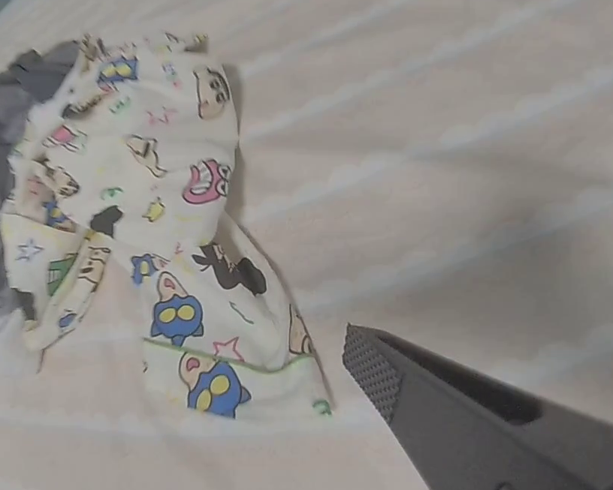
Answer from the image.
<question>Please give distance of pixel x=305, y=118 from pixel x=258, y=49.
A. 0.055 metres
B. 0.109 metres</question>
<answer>B</answer>
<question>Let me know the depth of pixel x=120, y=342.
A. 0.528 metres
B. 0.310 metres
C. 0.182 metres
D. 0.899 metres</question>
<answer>B</answer>
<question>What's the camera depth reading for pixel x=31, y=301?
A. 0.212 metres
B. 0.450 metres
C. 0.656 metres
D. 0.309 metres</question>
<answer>D</answer>
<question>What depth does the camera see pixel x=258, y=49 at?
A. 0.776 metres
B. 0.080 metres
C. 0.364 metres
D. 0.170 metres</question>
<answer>C</answer>
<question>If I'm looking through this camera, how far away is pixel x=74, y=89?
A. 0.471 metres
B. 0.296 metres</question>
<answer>B</answer>
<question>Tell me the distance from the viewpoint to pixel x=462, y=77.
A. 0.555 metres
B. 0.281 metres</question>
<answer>B</answer>
